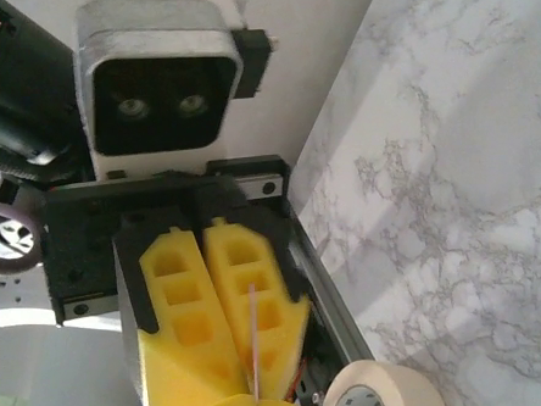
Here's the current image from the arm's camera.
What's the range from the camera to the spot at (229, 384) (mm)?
127mm
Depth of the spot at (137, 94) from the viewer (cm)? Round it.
14cm
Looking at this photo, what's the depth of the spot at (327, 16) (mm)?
686mm
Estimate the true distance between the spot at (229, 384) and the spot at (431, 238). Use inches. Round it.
12in
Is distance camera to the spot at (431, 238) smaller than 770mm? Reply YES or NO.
YES
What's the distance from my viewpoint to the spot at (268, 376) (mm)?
132mm
